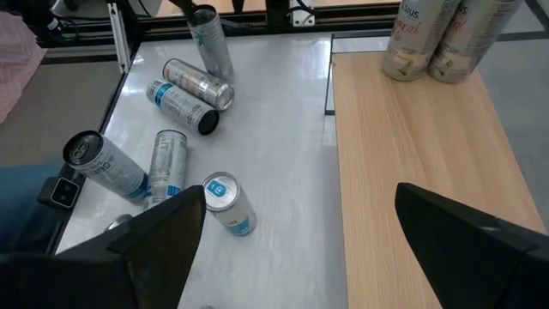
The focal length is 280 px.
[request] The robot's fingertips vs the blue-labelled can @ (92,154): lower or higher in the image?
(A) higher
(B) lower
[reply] (B)
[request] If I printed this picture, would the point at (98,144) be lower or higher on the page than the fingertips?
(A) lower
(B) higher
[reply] (B)
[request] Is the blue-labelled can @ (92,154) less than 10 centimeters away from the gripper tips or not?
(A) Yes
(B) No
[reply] (B)
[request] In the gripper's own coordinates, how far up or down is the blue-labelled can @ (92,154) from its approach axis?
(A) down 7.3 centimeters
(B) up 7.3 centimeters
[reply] (A)
